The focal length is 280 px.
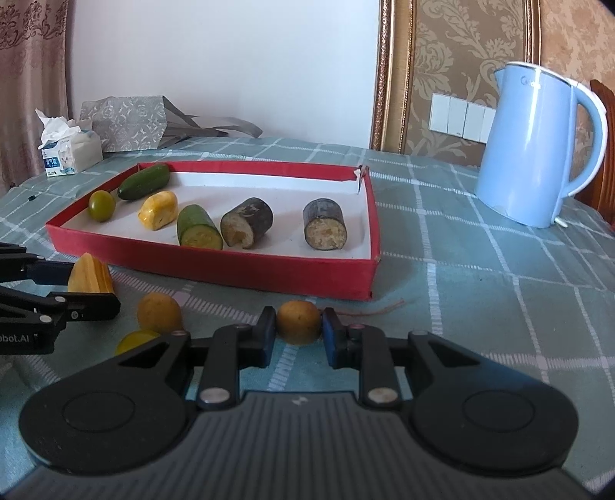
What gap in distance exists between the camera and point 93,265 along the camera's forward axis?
0.172m

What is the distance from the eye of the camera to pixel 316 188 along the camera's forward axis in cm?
34.4

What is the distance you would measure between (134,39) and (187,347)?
1.096 metres

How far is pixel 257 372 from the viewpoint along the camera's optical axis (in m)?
0.147

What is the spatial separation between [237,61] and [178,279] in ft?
2.373

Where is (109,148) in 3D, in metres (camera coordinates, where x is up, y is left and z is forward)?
(0.216, 0.433, 0.524)

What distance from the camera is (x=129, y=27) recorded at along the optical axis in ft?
2.159

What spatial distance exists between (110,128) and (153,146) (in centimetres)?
15.1

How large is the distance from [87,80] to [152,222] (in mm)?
1115

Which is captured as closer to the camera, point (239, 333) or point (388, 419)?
point (388, 419)

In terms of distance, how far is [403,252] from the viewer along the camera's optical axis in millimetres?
251

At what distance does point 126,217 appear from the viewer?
28.5 centimetres

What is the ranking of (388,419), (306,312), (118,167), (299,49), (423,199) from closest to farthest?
(388,419), (306,312), (423,199), (118,167), (299,49)

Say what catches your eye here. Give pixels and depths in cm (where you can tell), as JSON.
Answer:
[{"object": "blue kettle", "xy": [538, 149]}, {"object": "grey paper bag", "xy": [127, 123], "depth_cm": 51.3}, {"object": "small round tan fruit", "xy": [299, 322], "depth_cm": 12.9}, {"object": "tissue pack", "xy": [69, 153], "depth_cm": 42.2}]

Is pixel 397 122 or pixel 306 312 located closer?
pixel 306 312

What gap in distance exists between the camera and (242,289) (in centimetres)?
20.3

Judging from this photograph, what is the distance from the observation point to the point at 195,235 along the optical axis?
208 mm

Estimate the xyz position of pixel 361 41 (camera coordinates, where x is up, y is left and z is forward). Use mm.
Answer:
(510, -157, 582)
